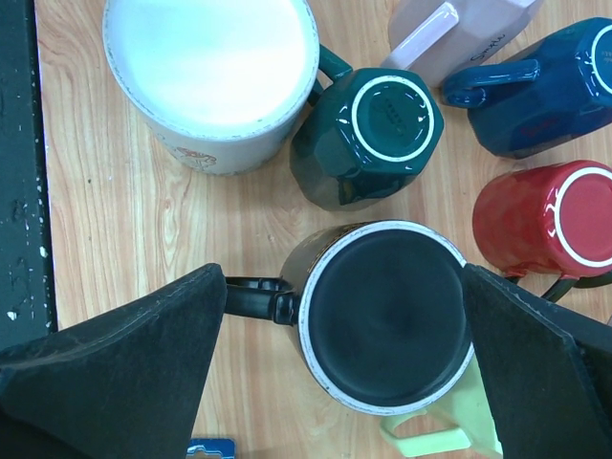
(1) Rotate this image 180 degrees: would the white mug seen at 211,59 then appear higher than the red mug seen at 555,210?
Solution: No
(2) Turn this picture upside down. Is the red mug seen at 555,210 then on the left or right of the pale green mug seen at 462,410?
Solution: Left
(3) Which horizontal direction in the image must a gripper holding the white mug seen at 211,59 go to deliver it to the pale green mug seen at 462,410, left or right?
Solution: Right
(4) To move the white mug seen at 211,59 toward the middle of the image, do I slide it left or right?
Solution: Right
